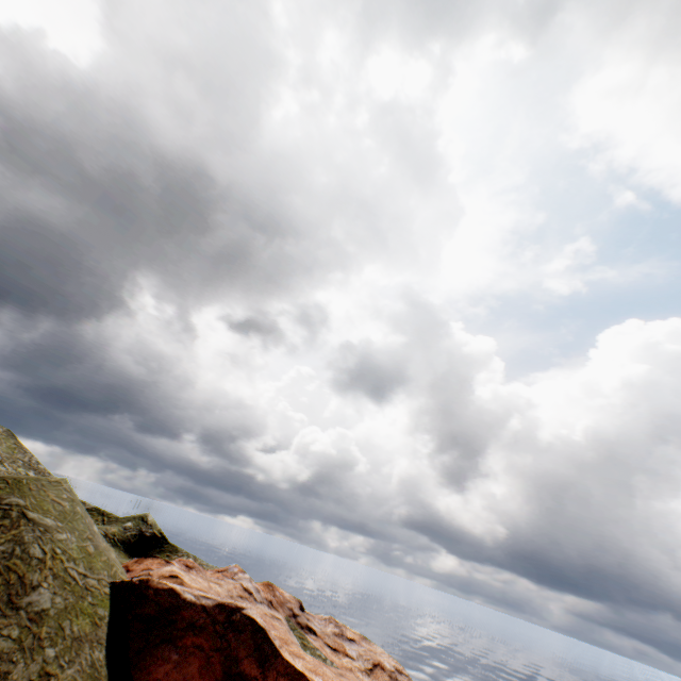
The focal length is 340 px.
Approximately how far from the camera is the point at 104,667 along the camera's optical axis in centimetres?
1947

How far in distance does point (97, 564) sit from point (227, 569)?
16.4 meters

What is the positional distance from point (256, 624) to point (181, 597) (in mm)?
5667

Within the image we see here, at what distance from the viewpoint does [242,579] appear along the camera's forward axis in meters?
34.5

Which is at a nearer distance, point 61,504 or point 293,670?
point 293,670

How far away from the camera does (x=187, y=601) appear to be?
24047mm

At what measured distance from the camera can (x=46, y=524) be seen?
74.4 feet

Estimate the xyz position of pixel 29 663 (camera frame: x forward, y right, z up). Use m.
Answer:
(16.58, -15.15, -15.72)

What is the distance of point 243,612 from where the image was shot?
2416 centimetres

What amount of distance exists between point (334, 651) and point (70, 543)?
102 ft

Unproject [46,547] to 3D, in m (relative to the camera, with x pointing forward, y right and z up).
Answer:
(21.27, -18.37, -12.93)

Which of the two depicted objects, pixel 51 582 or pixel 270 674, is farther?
pixel 270 674

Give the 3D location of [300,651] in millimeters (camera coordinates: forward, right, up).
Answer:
(26922, -3155, -24608)

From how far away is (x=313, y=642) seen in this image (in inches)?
1452

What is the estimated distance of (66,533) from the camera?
23422 mm

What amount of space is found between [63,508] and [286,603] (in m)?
26.4

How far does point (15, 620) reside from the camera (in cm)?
1745

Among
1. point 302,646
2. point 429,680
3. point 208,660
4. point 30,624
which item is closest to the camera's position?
point 30,624

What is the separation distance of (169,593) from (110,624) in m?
3.53

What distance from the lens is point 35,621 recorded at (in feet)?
59.2

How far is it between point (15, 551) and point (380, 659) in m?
40.5

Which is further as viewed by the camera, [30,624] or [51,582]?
[51,582]

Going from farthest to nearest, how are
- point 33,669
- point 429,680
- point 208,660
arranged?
point 429,680 > point 208,660 > point 33,669
